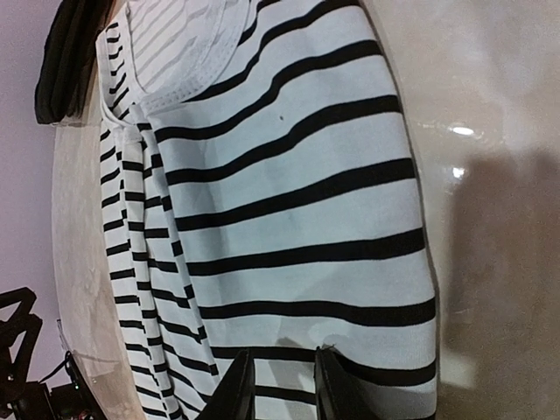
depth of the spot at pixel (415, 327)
74mm
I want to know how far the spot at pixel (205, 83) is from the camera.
133mm
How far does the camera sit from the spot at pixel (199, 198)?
130mm
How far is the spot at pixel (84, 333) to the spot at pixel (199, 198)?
360mm
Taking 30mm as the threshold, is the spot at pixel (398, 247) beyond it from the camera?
Yep
